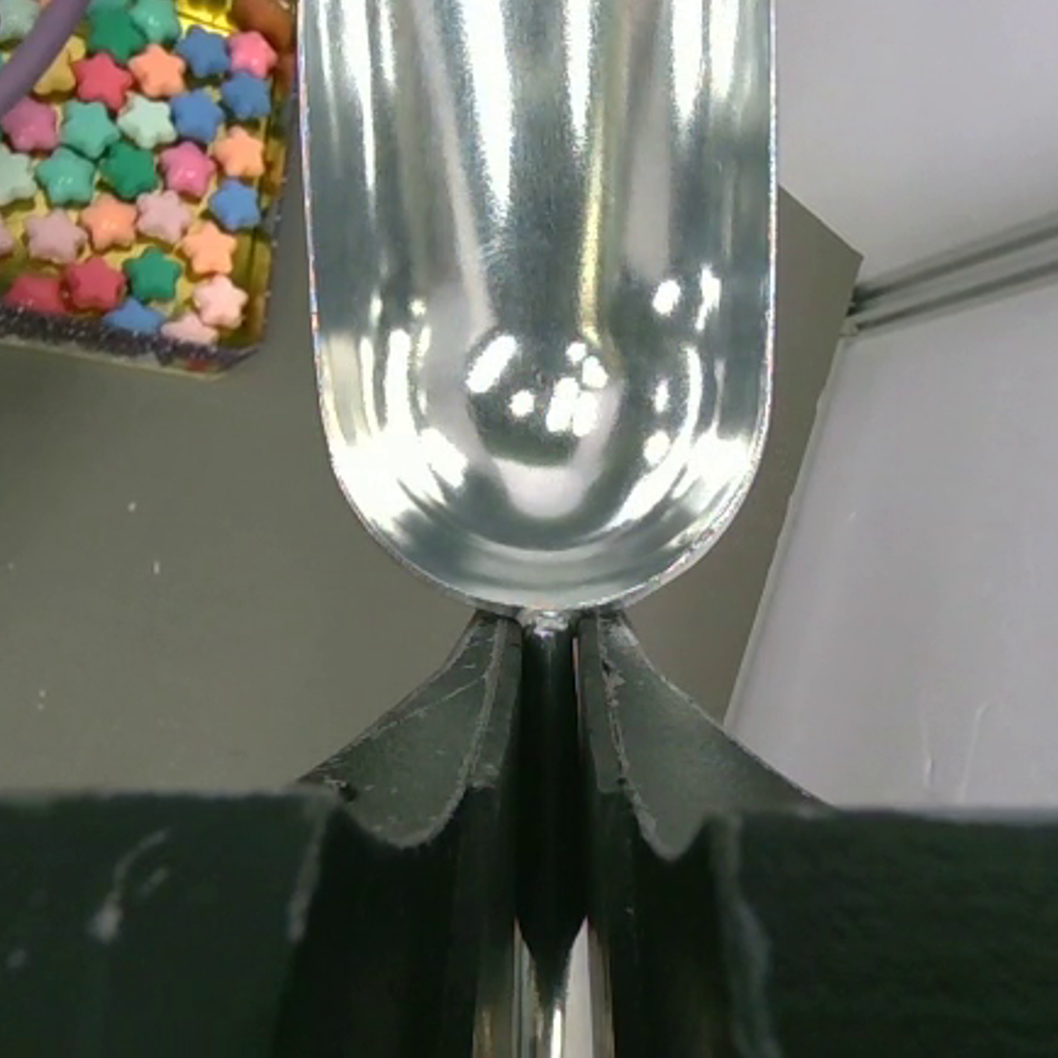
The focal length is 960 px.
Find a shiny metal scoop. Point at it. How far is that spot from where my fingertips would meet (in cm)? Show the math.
Where the fingertips would meet: pixel (558, 610), depth ≈ 14.9 cm
Shiny metal scoop: pixel (537, 64), depth ≈ 12.0 cm
Forward = object depth - fingertip depth = 12.0 - 14.9 = -2.9 cm
Right of the fingertips ≈ -0.2 cm
Down from the fingertips ≈ -7.3 cm
Distance = √(forward² + right² + down²) = √((-2.9)² + (-0.2)² + (-7.3)²) = 7.9 cm
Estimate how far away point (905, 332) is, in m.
0.673
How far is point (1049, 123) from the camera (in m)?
0.527
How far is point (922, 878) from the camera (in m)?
0.032
